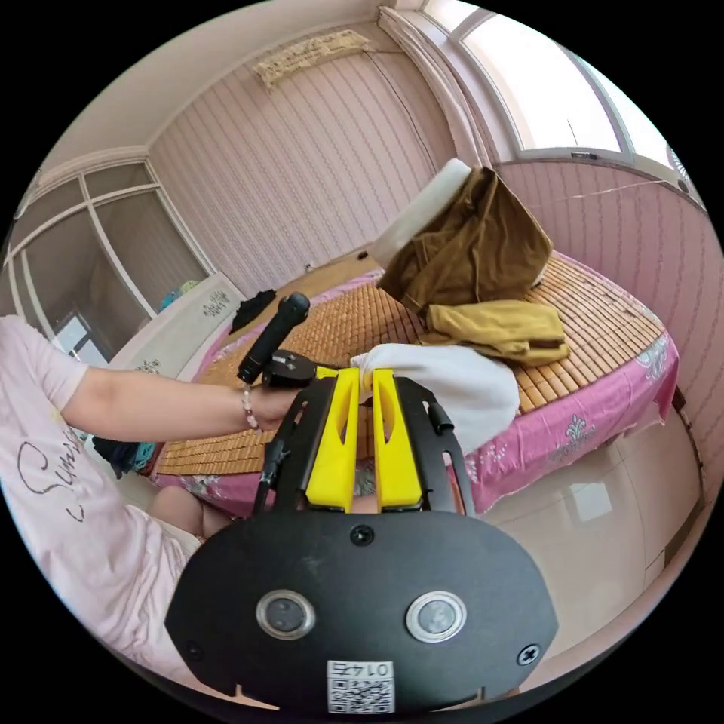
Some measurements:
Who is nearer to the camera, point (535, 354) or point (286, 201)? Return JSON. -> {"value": "point (535, 354)"}
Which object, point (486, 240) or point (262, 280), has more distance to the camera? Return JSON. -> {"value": "point (262, 280)"}
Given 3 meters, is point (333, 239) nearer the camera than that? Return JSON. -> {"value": true}
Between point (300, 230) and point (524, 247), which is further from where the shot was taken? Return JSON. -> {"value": "point (300, 230)"}
